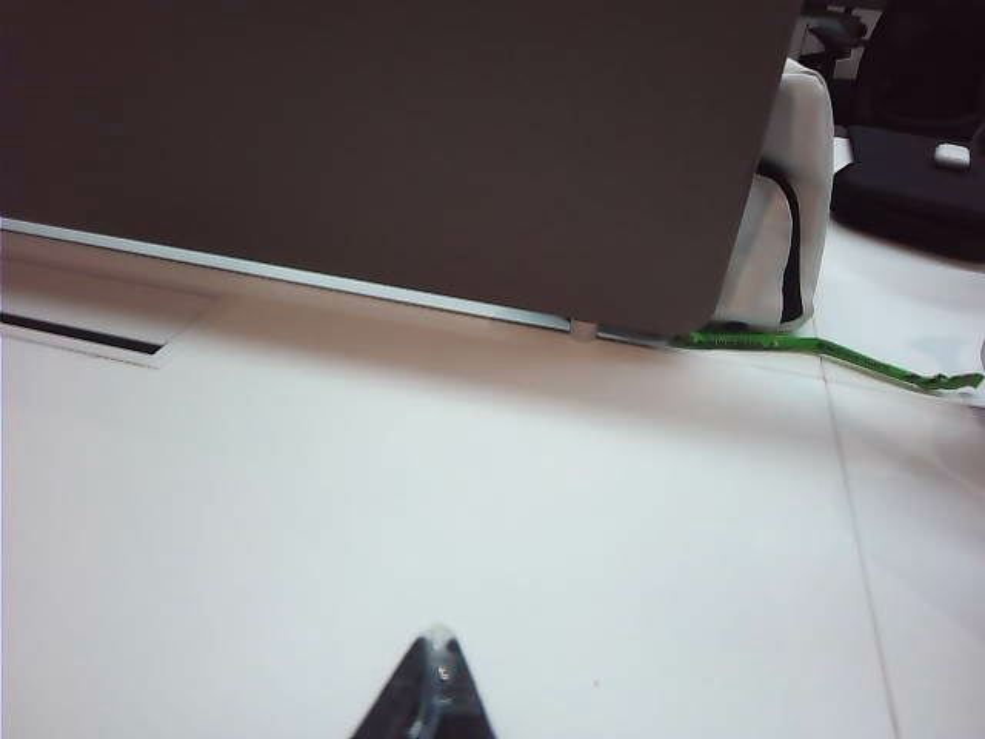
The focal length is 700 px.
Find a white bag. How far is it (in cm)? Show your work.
Location: (774, 265)
Endpoints: (758, 328), (826, 91)
Span in the image = sqrt((826 - 758)^2 + (328 - 91)^2) = 247 px
Real span ≈ 19.5 cm
Depth = focal length * real span / span in the image = 700 * 19.5 / 247 = 55.3 cm
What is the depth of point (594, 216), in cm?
53.0
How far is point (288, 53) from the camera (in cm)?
50.7
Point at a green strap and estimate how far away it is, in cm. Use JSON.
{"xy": [754, 342], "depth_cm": 61.2}
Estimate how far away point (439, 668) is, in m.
0.085
